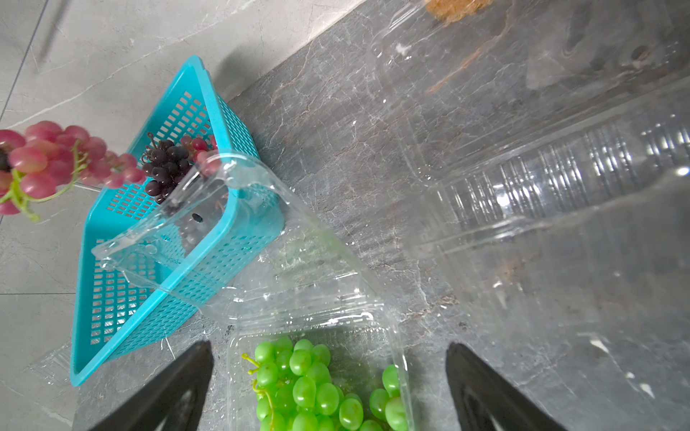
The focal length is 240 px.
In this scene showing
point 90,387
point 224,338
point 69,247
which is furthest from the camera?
point 69,247

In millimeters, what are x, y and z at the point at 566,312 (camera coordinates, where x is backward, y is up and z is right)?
(-159, -59, 155)

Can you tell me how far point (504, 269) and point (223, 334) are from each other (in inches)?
12.94

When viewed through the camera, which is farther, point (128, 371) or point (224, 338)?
point (128, 371)

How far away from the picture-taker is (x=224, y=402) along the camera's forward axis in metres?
0.297

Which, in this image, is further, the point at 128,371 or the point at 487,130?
the point at 128,371

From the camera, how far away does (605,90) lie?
17.2 cm

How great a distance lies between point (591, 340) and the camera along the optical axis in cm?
15.0

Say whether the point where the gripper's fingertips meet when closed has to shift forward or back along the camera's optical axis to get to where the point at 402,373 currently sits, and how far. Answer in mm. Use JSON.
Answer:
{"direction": "forward", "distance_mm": 106}

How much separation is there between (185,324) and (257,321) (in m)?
0.155

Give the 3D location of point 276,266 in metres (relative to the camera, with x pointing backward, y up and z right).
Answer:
(-0.300, -0.059, -0.069)

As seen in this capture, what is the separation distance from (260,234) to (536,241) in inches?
10.02

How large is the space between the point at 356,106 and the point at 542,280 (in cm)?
23.4

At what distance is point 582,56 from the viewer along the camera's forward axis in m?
0.183

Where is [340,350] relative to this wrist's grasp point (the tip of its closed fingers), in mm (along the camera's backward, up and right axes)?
(-140, -72, 7)

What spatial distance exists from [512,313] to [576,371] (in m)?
0.041

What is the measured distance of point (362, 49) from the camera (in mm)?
302

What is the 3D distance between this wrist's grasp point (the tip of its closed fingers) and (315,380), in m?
0.125

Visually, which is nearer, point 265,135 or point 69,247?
point 265,135

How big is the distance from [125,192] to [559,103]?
0.567 metres

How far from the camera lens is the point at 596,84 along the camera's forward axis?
17.6cm

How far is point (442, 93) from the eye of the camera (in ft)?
0.770

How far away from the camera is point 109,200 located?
0.405m

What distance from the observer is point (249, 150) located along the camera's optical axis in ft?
1.079

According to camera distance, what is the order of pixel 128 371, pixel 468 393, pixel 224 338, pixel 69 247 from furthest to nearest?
pixel 69 247, pixel 128 371, pixel 224 338, pixel 468 393

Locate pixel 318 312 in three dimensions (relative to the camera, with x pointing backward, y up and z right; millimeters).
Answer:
(-256, -95, -15)

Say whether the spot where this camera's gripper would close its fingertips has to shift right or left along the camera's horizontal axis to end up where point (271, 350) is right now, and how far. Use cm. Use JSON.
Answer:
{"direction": "left", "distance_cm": 6.0}
